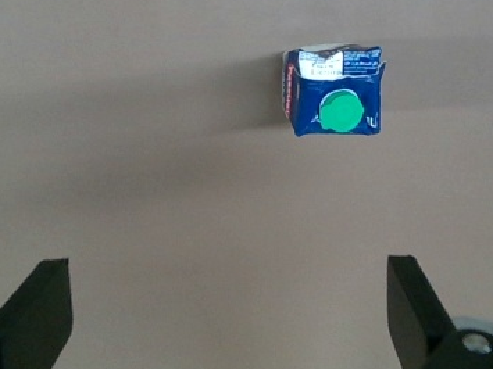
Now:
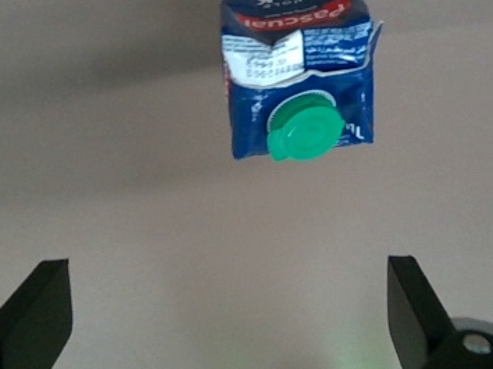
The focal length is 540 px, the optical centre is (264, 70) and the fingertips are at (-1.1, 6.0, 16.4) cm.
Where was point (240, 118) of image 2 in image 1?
[304, 101]
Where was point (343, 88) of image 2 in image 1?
[363, 91]
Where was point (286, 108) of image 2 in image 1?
[332, 96]
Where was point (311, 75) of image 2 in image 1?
[347, 76]
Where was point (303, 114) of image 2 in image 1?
[341, 98]
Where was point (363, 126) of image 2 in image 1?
[374, 116]
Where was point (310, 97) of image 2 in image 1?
[345, 92]
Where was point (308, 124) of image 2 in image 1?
[343, 106]
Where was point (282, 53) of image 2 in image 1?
[331, 61]
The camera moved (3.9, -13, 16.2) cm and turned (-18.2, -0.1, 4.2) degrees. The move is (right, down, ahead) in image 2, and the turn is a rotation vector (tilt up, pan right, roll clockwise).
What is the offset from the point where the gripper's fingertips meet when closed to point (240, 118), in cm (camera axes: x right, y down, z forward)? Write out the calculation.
Match in image 1: (304, 101)
Lens distortion: small
Without the rotation = (304, 101) rotated by (18.2, 0.1, -4.2) degrees = (302, -77)
Shift in y = -77 - 118 = -195 px
Pixels from centre = -77 - 70 = -147 px
Depth = (focal length * move down - pixels from centre * move ahead) / shift = (540 * (-13) - (-147) * 16.2) / (-195) = (-7020 - (-2381.4)) / (-195) = -4638.6 / (-195) = 23.8 cm
Right of the camera = (x - centre x) * depth / focal length = (240 - 264) * 23.8 / 540 = -1.1 cm
Down from the camera = (y - centre y) * depth / focal length = (118 - 70) * 23.8 / 540 = 2.1 cm
From the fingertips = (right, down, depth) - fingertips = (-1.1, 2.1, 23.8) - (-1.1, 6.0, 16.4) = (0.0, -3.9, 7.4) cm
Is that point where the fingertips would close? no
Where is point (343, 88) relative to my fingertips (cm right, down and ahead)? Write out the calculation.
Match in image 1: (363, 91)
Lens distortion: small
Without the rotation = (363, 91) rotated by (18.2, 0.1, -4.2) degrees = (363, -92)
Shift in y = -92 - 88 = -180 px
Pixels from centre = -92 - 70 = -162 px
Depth = (focal length * move down - pixels from centre * move ahead) / shift = (540 * (-13) - (-162) * 16.2) / (-180) = (-7020 - (-2624.4)) / (-180) = -4395.6 / (-180) = 24.4 cm
Right of the camera = (x - centre x) * depth / focal length = (343 - 264) * 24.4 / 540 = 3.6 cm
Down from the camera = (y - centre y) * depth / focal length = (88 - 70) * 24.4 / 540 = 0.8 cm
From the fingertips = (right, down, depth) - fingertips = (3.6, 0.8, 24.4) - (-1.1, 6.0, 16.4) = (4.7, -5.2, 8.0) cm
Is that point where the fingertips would close? no
